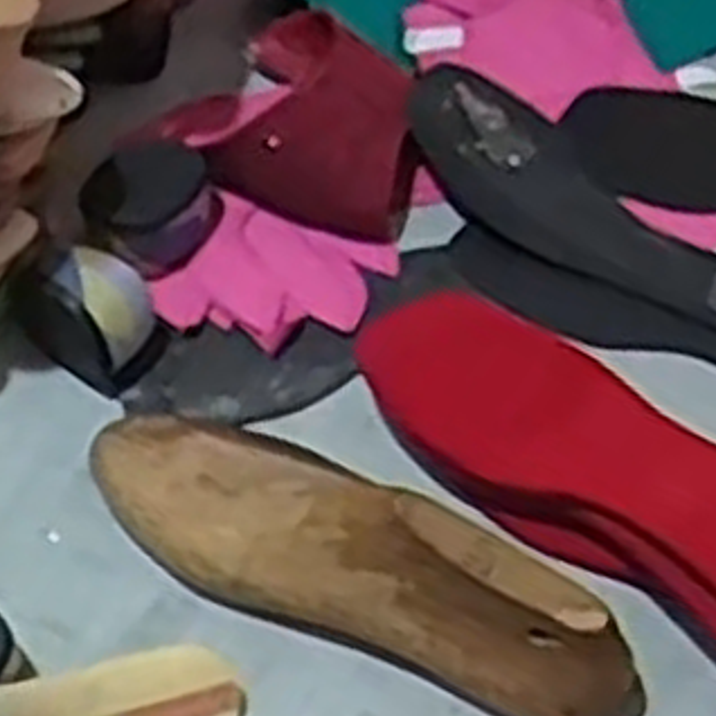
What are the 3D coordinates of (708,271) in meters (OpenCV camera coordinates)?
(0.169, -0.042, 0.771)

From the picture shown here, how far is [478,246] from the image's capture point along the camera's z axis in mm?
774

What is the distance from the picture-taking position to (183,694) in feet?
2.007

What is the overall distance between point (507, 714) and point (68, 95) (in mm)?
332

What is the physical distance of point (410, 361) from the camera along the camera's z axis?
683 mm

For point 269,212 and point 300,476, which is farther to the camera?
point 269,212

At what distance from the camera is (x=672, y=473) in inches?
25.44

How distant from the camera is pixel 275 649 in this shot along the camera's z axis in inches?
25.57

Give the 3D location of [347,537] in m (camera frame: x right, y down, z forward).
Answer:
(-0.004, 0.068, 0.602)

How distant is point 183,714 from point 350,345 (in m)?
0.204

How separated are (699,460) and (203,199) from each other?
0.280 meters

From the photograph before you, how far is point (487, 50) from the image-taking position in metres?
0.841

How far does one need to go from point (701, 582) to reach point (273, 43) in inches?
15.31

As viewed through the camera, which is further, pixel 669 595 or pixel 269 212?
pixel 269 212

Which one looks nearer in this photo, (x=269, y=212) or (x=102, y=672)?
(x=102, y=672)

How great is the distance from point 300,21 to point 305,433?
0.239m

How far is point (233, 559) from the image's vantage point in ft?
2.085

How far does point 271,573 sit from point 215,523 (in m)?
0.034

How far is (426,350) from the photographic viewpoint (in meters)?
0.685

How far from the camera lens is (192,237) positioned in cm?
77.8

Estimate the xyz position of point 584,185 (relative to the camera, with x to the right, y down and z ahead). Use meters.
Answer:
(0.112, -0.085, 0.796)
